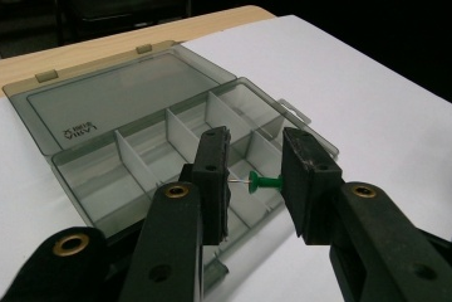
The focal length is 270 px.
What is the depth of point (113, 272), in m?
0.062
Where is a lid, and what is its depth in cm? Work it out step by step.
Position in the image: (77, 102)
Edge pixels: (24, 122), (194, 53)
Size in the image = sqrt((194 - 24)**2 + (122 - 53)**2) = 183 px
True size ~ 19.8 cm
Depth = focal length * true size / size in the image = 270 * 19.8 / 183 = 29.2 cm
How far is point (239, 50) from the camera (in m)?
0.404
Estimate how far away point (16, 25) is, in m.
1.428
